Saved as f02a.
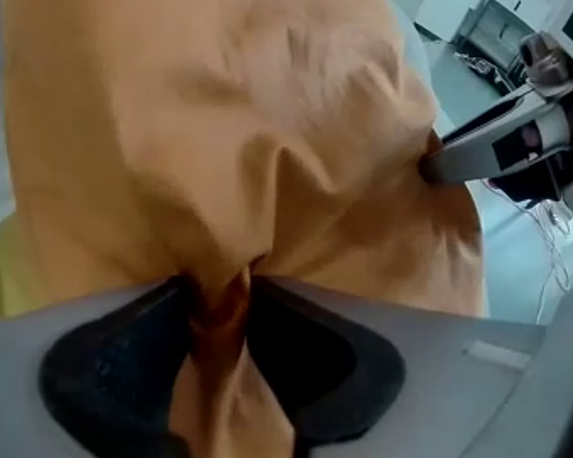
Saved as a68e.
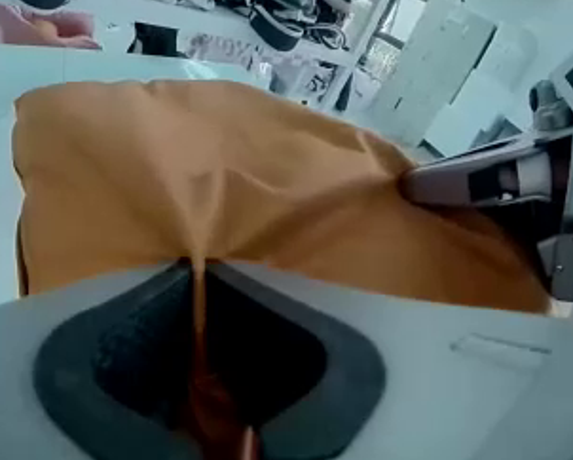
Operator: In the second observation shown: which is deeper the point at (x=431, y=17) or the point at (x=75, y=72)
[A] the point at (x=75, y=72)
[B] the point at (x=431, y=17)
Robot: B
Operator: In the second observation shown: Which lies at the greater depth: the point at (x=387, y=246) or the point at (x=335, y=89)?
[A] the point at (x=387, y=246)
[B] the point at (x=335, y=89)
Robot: B
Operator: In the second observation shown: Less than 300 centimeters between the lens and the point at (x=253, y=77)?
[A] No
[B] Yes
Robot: B
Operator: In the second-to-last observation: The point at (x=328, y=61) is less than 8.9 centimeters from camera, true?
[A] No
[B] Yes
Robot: A
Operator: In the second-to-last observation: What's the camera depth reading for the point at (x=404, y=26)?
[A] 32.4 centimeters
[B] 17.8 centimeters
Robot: A
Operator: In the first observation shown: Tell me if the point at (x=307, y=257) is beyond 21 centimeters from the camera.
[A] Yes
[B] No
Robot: B
